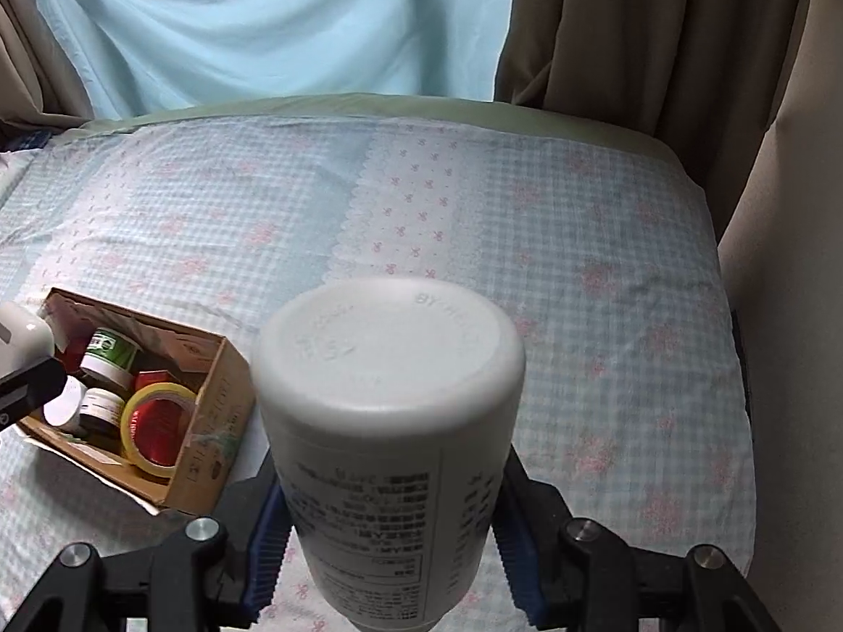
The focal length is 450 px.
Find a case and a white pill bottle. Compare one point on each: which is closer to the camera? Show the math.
Case: at (13, 338), depth ≈ 13.8 cm
White pill bottle: at (392, 417), depth ≈ 6.8 cm
Depths: 6.8 < 13.8
Answer: white pill bottle
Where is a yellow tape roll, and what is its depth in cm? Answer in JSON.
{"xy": [160, 417], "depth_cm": 42.8}
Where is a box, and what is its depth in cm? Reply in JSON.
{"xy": [204, 417], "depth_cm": 37.1}
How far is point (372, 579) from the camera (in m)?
0.090
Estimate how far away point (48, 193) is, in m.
0.759
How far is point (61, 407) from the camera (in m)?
0.433
